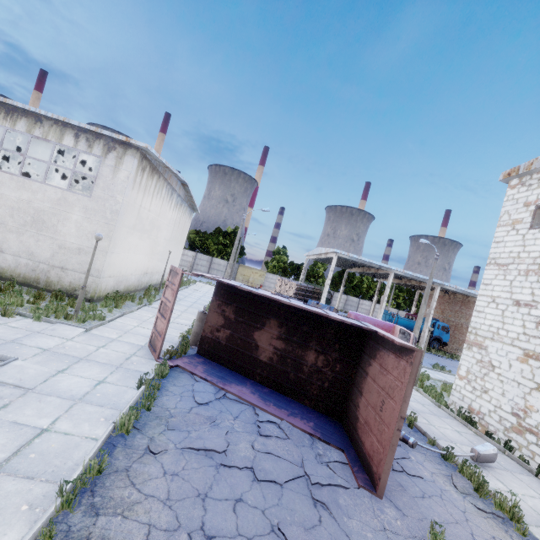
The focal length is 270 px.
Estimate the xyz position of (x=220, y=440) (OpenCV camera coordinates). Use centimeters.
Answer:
(-104, 358, 568)

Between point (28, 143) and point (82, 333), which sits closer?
point (82, 333)

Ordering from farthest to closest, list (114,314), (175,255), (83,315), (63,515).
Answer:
(175,255)
(114,314)
(83,315)
(63,515)

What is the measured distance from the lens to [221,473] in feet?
16.3

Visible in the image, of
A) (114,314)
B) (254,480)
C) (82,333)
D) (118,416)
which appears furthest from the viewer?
(114,314)

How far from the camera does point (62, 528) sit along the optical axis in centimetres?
339

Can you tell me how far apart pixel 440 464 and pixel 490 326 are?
6.91 metres

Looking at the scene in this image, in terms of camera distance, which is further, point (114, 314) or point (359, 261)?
point (359, 261)

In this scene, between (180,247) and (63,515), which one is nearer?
(63,515)

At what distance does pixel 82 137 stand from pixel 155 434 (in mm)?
13958

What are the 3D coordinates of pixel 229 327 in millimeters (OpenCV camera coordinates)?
(-1477, 2085, 9742)

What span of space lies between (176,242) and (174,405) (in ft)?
69.5

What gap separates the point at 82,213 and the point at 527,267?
19615 mm

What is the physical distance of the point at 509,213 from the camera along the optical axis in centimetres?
1218

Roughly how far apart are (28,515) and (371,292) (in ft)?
215

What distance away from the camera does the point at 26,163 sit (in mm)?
27391

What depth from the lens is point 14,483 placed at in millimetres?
3760

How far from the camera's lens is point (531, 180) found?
38.1 feet

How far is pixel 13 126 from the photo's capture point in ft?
41.3

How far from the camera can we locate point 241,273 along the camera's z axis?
5534 centimetres

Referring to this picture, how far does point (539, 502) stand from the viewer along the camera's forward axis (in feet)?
22.9

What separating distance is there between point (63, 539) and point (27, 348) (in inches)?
232

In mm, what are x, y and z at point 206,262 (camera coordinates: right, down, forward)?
(-10912, -1229, 46250)
